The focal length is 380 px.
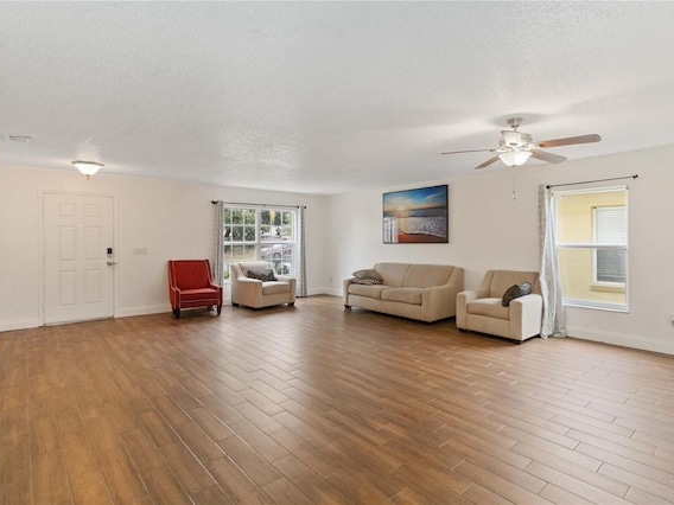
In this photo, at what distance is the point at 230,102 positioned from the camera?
119 inches

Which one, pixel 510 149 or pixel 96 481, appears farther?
pixel 510 149

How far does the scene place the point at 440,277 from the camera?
6.51 m

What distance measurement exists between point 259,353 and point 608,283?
4.56 m

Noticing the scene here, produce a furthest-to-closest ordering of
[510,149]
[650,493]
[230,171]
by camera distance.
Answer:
[230,171] > [510,149] > [650,493]

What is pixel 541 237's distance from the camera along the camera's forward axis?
17.3ft

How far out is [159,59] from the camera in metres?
2.33

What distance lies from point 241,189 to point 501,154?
5.56 m

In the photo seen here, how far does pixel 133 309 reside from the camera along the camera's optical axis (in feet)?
22.2

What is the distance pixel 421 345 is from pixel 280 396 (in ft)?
7.05

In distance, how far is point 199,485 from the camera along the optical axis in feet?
6.79

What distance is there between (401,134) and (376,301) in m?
3.47

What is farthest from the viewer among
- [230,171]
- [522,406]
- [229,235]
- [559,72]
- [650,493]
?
[229,235]

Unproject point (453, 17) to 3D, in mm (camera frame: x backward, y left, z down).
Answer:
(-1832, -566, -1136)

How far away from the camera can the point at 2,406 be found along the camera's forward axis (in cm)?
311

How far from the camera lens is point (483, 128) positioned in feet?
11.8

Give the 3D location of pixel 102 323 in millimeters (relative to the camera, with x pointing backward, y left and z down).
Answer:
(-6176, 3670, 1108)

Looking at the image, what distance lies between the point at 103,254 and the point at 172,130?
3706 millimetres

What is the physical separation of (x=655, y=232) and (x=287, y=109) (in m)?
4.41

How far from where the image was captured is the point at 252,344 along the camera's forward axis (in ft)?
16.0

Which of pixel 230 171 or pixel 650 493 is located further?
pixel 230 171

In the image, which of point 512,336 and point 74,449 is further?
point 512,336

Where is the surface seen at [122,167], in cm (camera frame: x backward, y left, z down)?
(-577, 314, -125)
